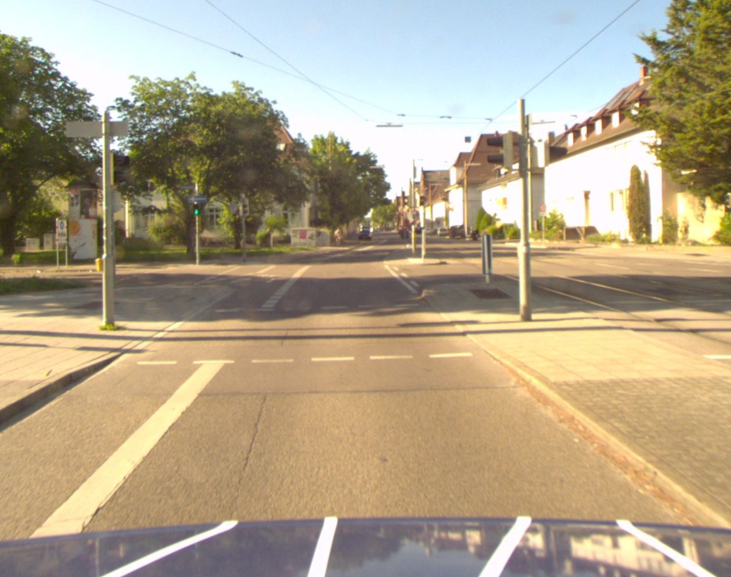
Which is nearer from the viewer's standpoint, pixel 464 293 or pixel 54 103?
pixel 464 293

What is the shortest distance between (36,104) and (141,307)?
82.8 ft

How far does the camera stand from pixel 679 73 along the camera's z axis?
28.4 meters

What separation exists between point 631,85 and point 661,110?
1945 cm

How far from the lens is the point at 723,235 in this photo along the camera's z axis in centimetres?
2891

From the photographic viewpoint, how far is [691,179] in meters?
29.6

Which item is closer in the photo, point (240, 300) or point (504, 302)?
point (504, 302)

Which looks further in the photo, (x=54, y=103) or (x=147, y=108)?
(x=54, y=103)

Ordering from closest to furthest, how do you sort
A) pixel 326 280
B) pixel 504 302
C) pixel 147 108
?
1. pixel 504 302
2. pixel 326 280
3. pixel 147 108

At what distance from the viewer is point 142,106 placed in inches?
1104

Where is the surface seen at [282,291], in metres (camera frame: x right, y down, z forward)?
(-2.29, 0.04, 15.18)

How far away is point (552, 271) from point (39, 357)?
15.7m

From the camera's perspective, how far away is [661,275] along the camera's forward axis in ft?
58.1

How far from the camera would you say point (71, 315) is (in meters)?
11.0

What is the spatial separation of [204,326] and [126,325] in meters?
1.38

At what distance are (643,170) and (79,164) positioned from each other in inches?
1304

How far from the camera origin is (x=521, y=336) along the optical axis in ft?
28.0

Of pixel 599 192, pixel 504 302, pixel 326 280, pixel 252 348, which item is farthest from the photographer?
pixel 599 192

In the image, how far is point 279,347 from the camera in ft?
27.0

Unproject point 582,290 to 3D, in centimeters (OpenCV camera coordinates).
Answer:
(508, -1, 1404)

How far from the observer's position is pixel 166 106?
89.6 feet

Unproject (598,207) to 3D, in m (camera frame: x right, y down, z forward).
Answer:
(17.33, -6.27, 43.92)

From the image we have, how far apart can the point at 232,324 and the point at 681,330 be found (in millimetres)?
7205
